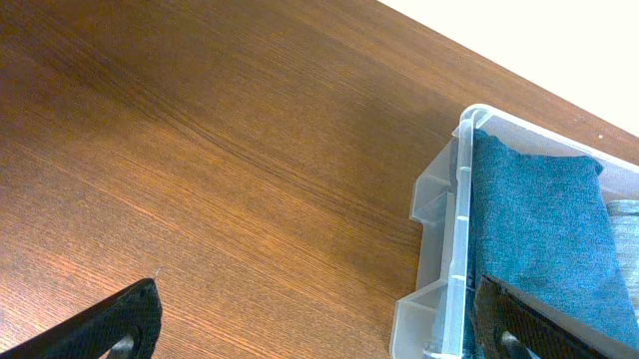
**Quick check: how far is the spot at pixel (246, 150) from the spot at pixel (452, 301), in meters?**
0.279

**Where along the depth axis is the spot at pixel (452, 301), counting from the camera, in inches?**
9.5

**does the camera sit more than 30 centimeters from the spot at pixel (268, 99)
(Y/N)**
Y.

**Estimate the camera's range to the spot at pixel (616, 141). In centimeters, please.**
59.2

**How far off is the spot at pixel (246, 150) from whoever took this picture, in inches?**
15.7

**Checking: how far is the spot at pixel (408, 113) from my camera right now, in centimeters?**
49.4

